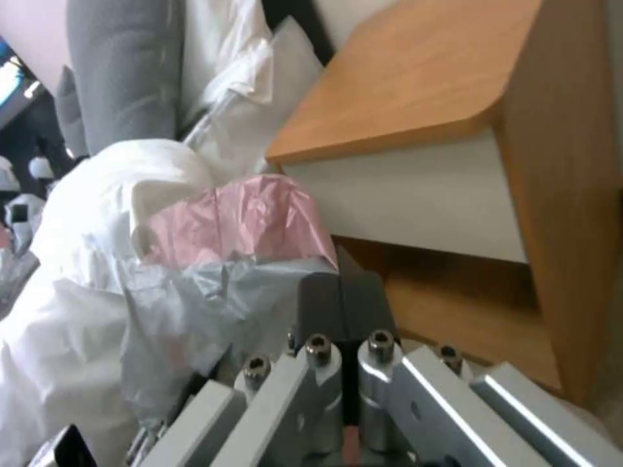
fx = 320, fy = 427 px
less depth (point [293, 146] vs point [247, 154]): point [293, 146]
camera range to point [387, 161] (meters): 0.391
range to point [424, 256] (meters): 0.748
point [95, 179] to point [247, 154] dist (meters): 0.263
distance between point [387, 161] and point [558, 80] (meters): 0.206
